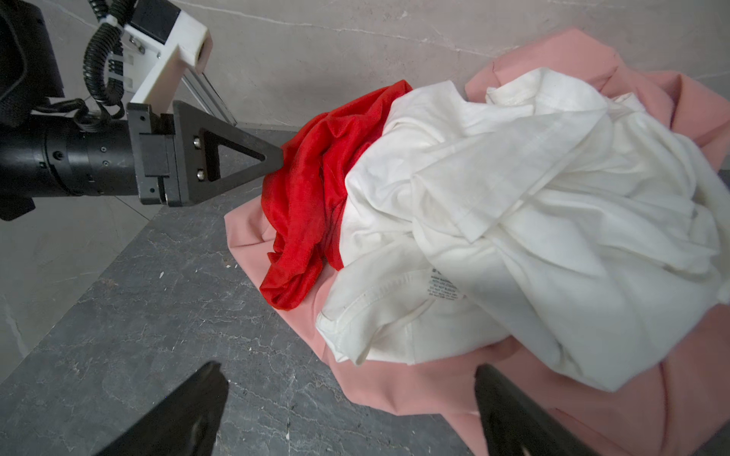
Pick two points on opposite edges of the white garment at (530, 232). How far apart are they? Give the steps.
Real size ≈ 19.0 cm
Edges: (519, 340), (549, 70)
Apparent size = √((549 - 519)² + (340 - 70)²) = 272 px
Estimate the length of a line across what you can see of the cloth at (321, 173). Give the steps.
Real size ≈ 21.1 cm
Edges: (271, 304), (349, 102)
Apparent size = √((349 - 271)² + (304 - 102)²) = 217 px
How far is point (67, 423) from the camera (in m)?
0.31
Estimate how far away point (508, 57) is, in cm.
26.3
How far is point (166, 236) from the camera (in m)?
0.46
